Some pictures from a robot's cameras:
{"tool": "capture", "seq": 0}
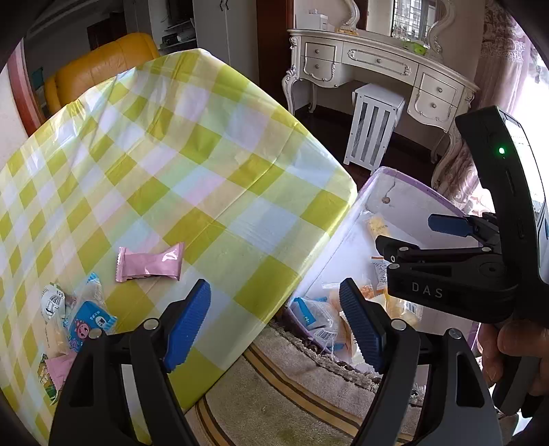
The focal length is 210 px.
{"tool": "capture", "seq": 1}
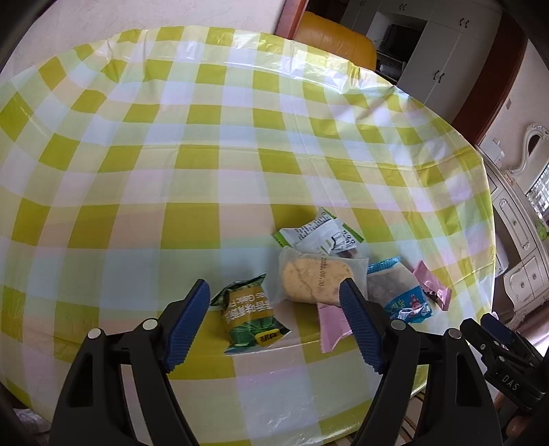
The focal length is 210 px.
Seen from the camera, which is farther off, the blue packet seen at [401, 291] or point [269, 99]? point [269, 99]
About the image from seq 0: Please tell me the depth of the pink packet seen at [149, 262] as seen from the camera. approximately 0.174 m
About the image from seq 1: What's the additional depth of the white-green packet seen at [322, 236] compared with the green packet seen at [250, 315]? approximately 0.044 m
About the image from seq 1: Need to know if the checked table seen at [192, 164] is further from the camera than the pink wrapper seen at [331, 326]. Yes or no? yes
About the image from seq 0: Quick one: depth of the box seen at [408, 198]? approximately 0.337 m
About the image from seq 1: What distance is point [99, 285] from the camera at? approximately 0.130 m
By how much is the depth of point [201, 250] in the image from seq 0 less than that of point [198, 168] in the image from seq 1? 0.032 m
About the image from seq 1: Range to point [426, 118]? approximately 0.377 m
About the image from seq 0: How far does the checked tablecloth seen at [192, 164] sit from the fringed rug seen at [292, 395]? approximately 0.300 m
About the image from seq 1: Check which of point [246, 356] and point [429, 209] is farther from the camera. point [429, 209]
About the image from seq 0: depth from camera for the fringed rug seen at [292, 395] approximately 0.113 m
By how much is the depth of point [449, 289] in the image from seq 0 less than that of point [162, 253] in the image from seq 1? 0.092 m
